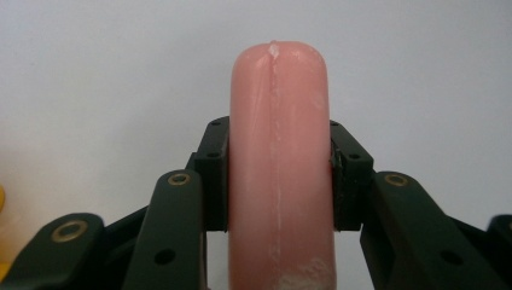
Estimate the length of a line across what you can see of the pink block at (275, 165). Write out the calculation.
True size ≈ 3.2 cm
Edges: (230, 166), (329, 164)
Size in pixels = √((329 - 230)² + (166 - 164)²) = 99 px
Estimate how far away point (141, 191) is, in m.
0.170
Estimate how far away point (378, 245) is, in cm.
7.1
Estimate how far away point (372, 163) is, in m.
0.076
